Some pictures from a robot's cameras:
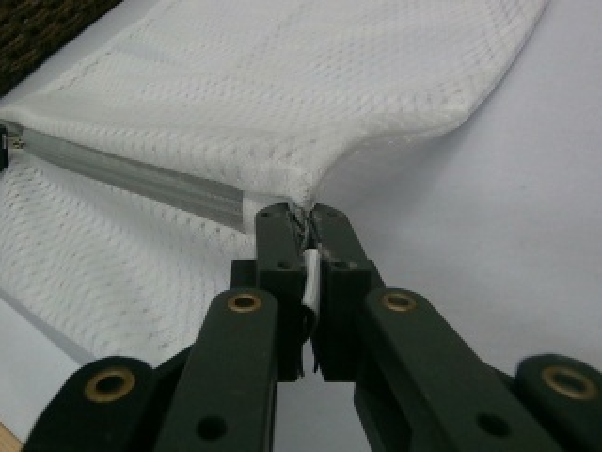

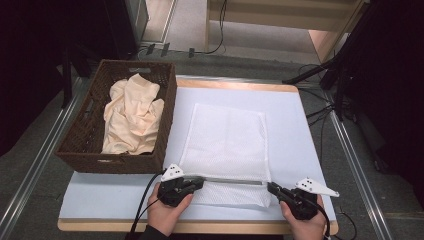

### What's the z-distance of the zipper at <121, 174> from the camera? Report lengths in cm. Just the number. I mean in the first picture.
18.6

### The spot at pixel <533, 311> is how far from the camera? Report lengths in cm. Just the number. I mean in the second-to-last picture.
13.0

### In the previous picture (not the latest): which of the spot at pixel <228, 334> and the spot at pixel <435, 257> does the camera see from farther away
spot at pixel <435, 257>

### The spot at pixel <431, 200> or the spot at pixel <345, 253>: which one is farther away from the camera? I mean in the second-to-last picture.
spot at pixel <431, 200>

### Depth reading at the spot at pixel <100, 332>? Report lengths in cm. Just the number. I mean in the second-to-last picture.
15.1

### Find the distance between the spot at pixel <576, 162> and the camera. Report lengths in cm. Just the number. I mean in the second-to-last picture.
15.8

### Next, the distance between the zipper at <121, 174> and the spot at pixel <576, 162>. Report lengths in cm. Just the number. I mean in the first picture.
18.9

